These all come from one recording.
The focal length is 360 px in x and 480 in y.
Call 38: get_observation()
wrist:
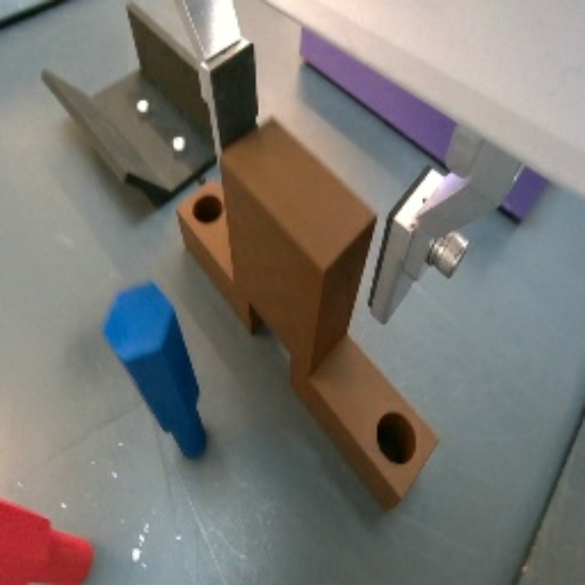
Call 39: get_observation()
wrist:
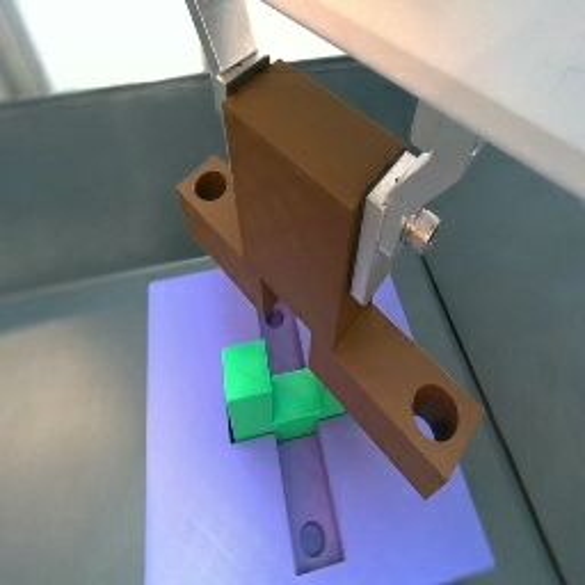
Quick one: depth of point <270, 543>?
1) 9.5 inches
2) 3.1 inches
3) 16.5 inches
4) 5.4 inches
1)
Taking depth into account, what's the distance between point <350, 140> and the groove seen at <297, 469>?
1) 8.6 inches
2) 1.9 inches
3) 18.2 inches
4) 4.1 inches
1)
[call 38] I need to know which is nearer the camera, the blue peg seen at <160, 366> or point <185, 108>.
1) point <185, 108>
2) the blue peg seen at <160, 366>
2)
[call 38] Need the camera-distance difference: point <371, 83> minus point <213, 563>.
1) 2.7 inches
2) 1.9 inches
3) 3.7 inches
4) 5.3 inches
4)
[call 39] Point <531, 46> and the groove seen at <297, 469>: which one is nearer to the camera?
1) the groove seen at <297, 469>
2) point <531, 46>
2)
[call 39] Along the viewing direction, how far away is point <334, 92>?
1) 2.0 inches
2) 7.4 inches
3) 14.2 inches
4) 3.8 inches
3)
